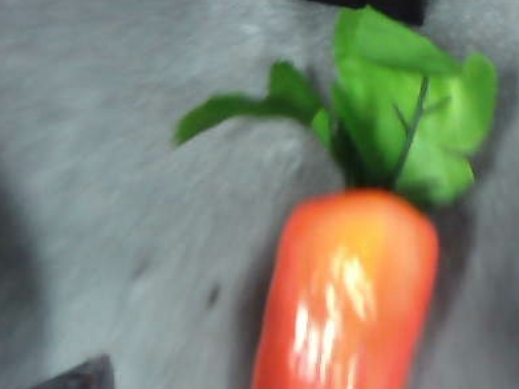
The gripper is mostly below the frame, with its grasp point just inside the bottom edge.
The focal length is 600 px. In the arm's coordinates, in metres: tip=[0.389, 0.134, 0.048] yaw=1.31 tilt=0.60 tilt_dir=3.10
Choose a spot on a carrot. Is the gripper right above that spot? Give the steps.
Carrot: pixel (333, 364)
Going straight down, the gripper lands at: (323, 371)
Offset right in the image ≈ 0.002 m
Offset up in the image ≈ 0.001 m
Image right, in the arm's axes = (cos(yaw), sin(yaw)) = (cos(1.31), sin(1.31)) = (0.258, 0.966)
Image up, in the arm's axes = (-sin(yaw), cos(yaw)) = (-0.966, 0.258)
Move = offset right × image right + offset up × image up = 0.002 × (0.258, 0.966) + 0.001 × (-0.966, 0.258) = (0.000, 0.002) m
Goal = tip + move = (0.389, 0.134) + (0.000, 0.002) = (0.389, 0.136) m
Distance to move = √(0.000² + 0.002²) = 0.002 m
Lined up (within 0.02 m)? 0.002 < 0.02, so yes
